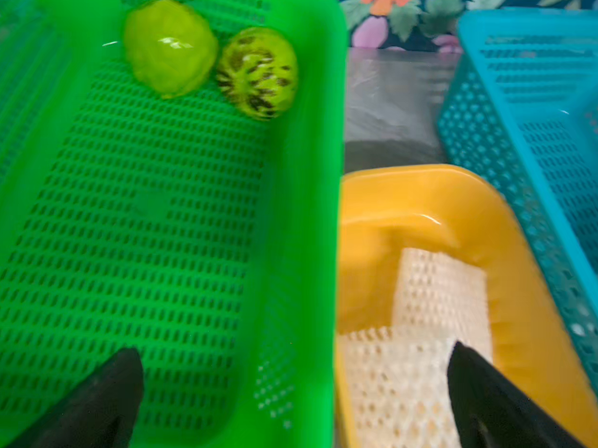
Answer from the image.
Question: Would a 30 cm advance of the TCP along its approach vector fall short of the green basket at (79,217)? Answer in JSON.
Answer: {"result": false}

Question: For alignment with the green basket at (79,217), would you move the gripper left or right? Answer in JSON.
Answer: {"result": "left"}

